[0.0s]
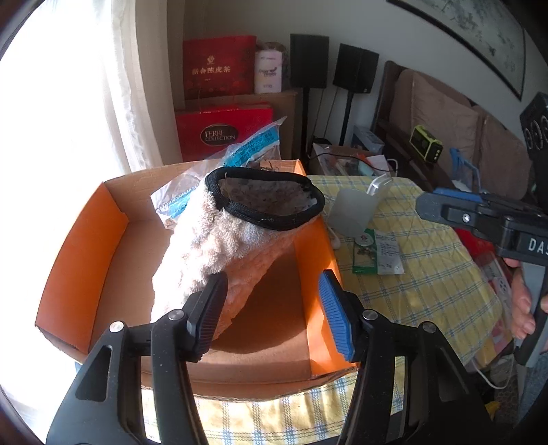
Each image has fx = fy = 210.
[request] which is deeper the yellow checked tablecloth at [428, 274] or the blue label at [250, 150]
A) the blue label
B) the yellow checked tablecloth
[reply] B) the yellow checked tablecloth
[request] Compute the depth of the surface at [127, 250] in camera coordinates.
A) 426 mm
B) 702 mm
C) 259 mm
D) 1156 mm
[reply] C) 259 mm
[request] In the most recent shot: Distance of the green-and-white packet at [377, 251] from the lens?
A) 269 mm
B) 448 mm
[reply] A) 269 mm
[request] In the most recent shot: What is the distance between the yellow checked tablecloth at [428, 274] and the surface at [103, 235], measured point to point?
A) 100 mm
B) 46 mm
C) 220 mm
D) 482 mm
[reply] D) 482 mm
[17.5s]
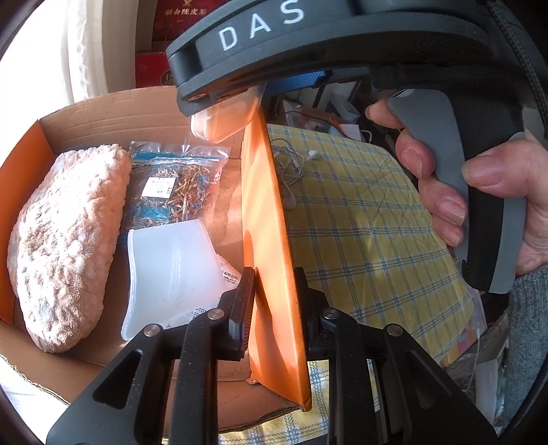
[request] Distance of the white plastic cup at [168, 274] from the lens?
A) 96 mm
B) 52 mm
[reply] A) 96 mm
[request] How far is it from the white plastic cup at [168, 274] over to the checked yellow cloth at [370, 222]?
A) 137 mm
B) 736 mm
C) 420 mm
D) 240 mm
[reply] D) 240 mm
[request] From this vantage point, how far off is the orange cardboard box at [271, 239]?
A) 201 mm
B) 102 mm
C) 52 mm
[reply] B) 102 mm
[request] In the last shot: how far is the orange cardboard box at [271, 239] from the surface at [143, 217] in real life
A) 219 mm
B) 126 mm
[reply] B) 126 mm
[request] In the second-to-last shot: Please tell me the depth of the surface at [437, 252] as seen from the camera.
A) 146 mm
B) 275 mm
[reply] B) 275 mm
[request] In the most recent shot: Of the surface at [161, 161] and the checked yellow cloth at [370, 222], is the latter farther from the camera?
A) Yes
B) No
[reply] A) Yes
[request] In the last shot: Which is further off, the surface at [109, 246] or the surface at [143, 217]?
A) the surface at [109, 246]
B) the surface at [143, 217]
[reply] B) the surface at [143, 217]
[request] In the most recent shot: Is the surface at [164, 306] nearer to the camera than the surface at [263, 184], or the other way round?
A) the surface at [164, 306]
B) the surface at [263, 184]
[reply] A) the surface at [164, 306]
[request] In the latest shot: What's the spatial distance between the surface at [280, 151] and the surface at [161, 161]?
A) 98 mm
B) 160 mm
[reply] B) 160 mm
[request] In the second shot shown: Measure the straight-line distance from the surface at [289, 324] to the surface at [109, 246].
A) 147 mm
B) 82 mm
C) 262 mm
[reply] A) 147 mm
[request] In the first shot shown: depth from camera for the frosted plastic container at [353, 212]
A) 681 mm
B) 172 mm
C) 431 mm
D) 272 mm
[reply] D) 272 mm
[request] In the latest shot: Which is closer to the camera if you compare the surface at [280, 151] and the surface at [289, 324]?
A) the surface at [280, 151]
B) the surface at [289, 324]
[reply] B) the surface at [289, 324]
